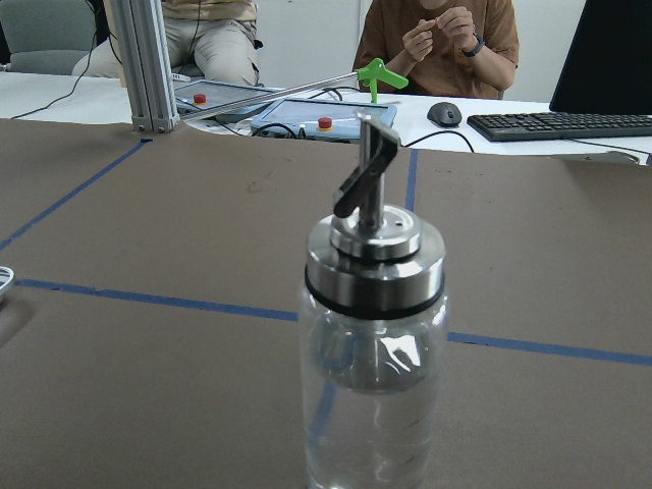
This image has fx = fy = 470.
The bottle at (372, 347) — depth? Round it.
It's about 16 cm away.
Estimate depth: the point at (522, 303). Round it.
The point at (522, 303) sits about 40 cm away.
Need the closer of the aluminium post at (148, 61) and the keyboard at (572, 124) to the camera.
The aluminium post is nearer the lens.
